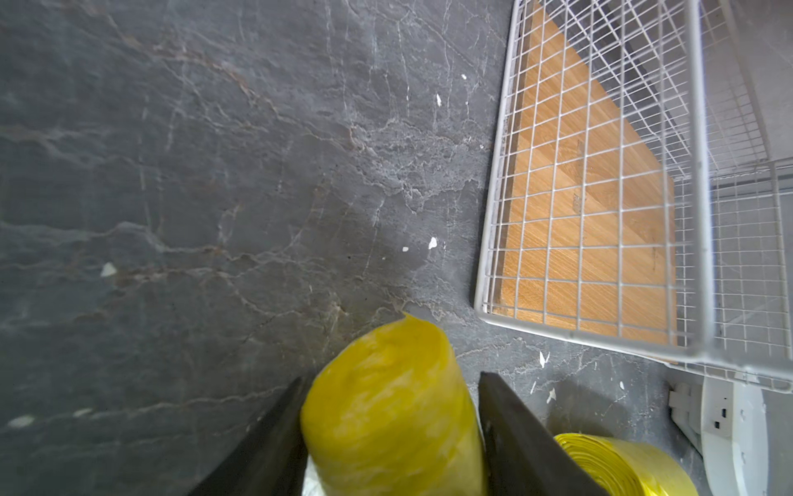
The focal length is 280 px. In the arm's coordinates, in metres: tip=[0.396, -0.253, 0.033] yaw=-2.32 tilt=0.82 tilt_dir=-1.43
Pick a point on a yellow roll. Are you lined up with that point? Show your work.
Yellow roll: pixel (387, 412)
Spot straight below the gripper: (395, 394)
Offset right in the image ≈ -0.016 m
Offset up in the image ≈ 0.006 m (measured parallel to the ground, though from here the point appears below the landing spot)
Image right, in the arm's axes = (cos(yaw), sin(yaw)) = (cos(-2.32), sin(-2.32)) = (-0.681, -0.732)
Image up, in the arm's axes = (-sin(yaw), cos(yaw)) = (0.732, -0.681)
Move = offset right × image right + offset up × image up = -0.016 × (-0.681, -0.732) + 0.006 × (0.732, -0.681) = (0.015, 0.008) m
Goal = tip + move = (0.396, -0.253) + (0.015, 0.008) = (0.411, -0.245) m
Length of the move = √(0.015² + 0.008²) = 0.017 m
Lined up (within 0.02 m)? 0.017 < 0.02, so yes
